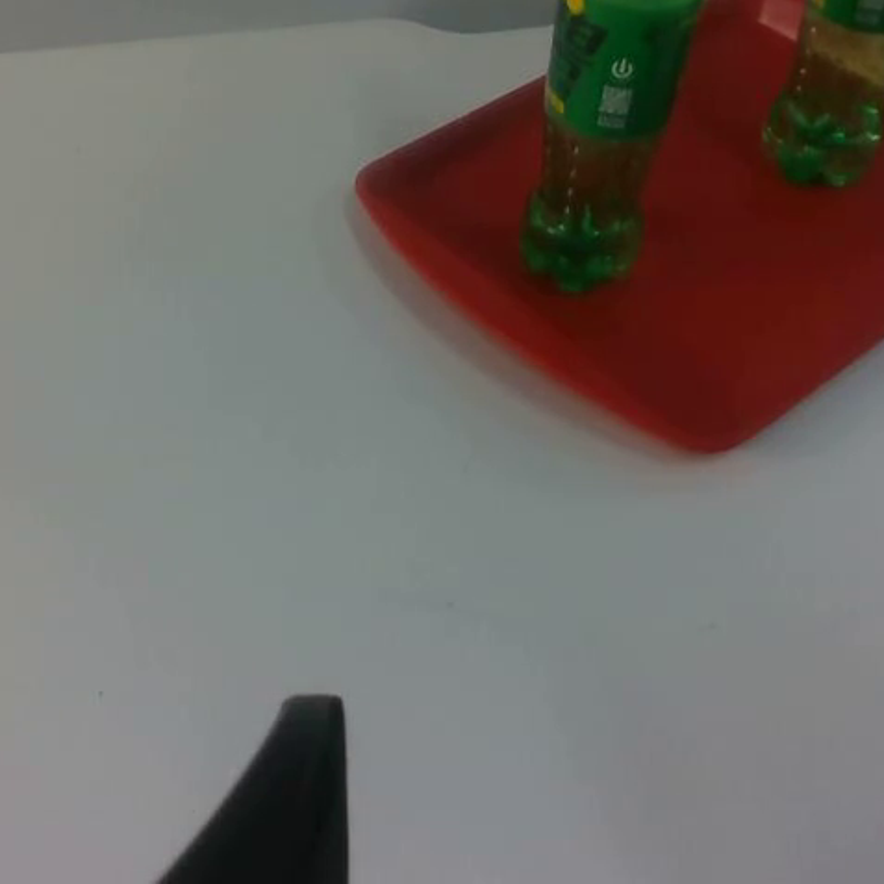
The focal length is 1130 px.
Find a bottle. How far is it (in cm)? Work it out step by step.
Pixel: (619, 45)
Opposite edges: (545, 120), (654, 148)
Apparent span = √((654 − 545)² + (148 − 120)²) = 113 px
Physical span ≈ 5.1 cm
Distance = focal length × physical span ÷ apparent span = 1130 × 5.1 ÷ 113 = 51.0 cm
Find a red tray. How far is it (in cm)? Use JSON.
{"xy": [764, 282], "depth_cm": 58.6}
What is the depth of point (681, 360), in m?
0.548
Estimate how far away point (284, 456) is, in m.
0.508
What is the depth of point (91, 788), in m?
0.408
